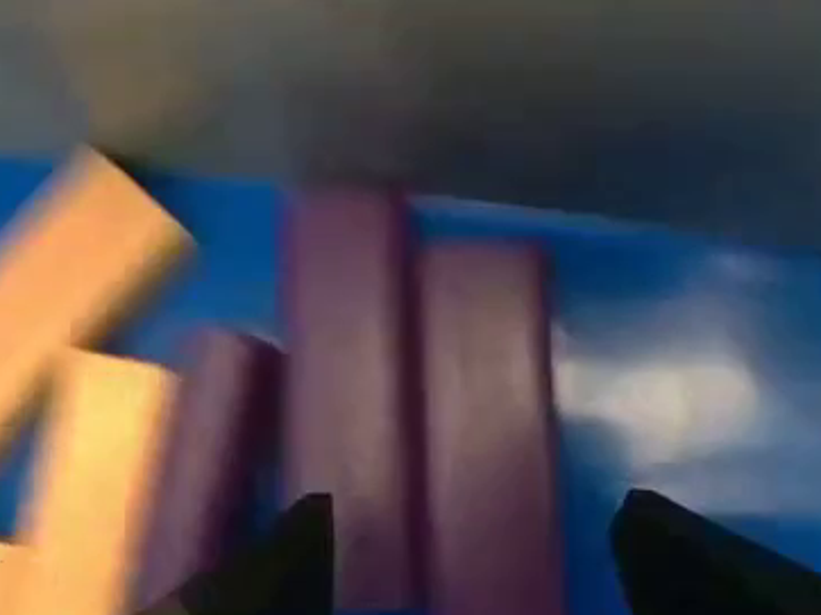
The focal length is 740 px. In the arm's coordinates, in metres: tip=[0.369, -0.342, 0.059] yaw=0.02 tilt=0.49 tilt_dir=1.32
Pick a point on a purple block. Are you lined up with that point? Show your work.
Purple block: at (493, 550)
Where the gripper would land: (459, 520)
Gap right in the image ≈ 0.006 m
Gap up in the image ≈ -0.005 m
Image right, in the arm's axes = (cos(yaw), sin(yaw)) = (cos(0.02), sin(0.02)) = (1.000, 0.020)
Image up, in the arm's axes = (-sin(yaw), cos(yaw)) = (-0.020, 1.000)
Move = gap right × image right + gap up × image up = 0.006 × (1.000, 0.020) + (-0.005) × (-0.020, 1.000) = (0.006, -0.005) m
New position = tip + move = (0.369, -0.342) + (0.006, -0.005) = (0.375, -0.347) m
Length of the move = √(0.006² + (-0.005)²) = 0.008 m
Lined up (within 0.02 m)? 0.008 < 0.02, so yes
